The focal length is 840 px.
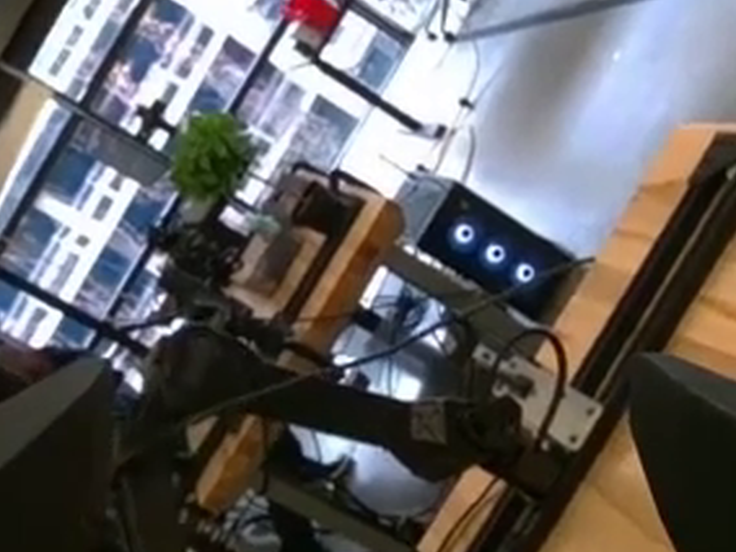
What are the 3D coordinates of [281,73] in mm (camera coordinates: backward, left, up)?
(-4268, 448, 1030)

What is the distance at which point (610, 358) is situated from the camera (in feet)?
2.794

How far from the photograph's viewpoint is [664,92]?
281.6 centimetres

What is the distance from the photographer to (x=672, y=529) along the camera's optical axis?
0.334 ft

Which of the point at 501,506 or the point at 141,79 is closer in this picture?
the point at 501,506

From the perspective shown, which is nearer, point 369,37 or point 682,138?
point 682,138

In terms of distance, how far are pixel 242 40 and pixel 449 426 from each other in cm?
377.9

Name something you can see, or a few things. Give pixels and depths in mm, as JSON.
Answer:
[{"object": "leafy green plant", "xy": [208, 149], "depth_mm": 1851}]

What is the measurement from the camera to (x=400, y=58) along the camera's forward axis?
455.2 cm

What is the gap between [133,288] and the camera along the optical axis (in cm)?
430.8

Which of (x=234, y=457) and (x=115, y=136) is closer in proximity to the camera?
(x=234, y=457)

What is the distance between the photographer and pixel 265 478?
179.5cm

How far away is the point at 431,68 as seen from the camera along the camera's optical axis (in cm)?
463.4

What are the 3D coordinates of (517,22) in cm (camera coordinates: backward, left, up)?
(-444.0, -76.9, 132.8)

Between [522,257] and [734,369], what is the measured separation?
1.908 m

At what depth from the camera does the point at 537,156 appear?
11.104 feet

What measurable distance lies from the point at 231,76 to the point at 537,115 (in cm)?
156.8

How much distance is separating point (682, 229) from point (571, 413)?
21.6 cm
